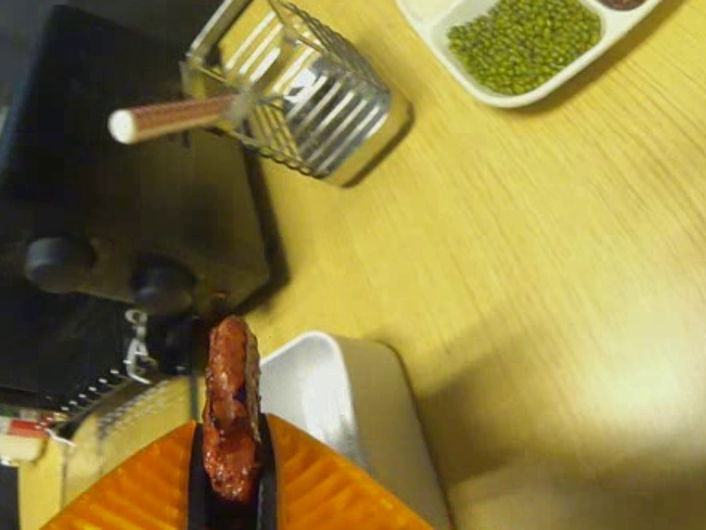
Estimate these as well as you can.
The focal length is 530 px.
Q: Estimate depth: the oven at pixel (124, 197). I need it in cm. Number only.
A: 24.5
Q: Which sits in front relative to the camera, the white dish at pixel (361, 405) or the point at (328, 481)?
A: point at (328, 481)
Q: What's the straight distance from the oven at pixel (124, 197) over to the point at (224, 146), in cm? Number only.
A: 10.9
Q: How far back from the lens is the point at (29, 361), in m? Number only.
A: 0.346
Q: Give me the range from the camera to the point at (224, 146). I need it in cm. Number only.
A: 33.5
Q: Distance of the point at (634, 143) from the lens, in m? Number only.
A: 0.178
